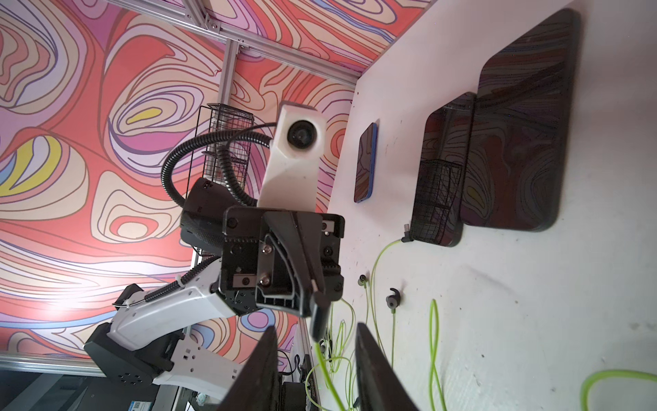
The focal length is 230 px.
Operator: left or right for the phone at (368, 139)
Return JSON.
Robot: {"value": "right"}
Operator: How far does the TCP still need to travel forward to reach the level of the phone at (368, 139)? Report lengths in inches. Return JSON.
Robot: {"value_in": 16.9}
